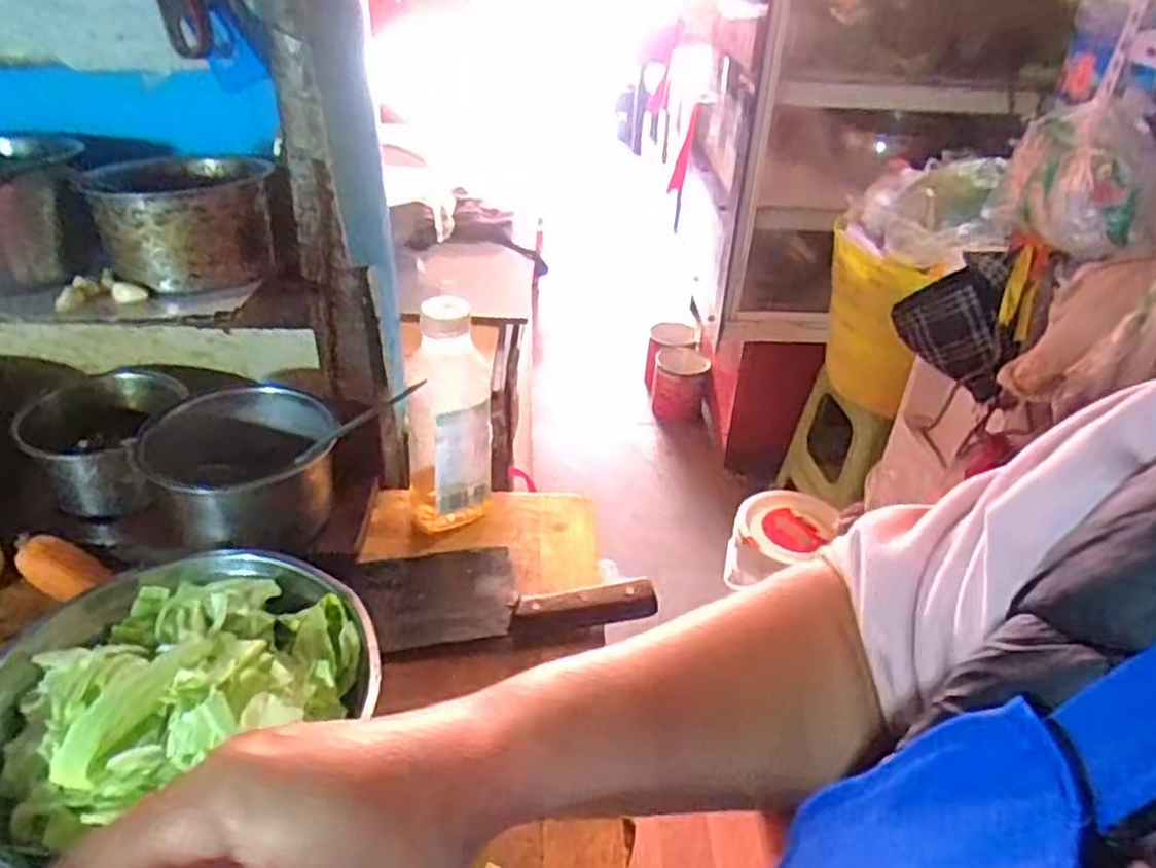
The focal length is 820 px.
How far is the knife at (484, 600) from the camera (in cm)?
67.5
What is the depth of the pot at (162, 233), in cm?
61.9
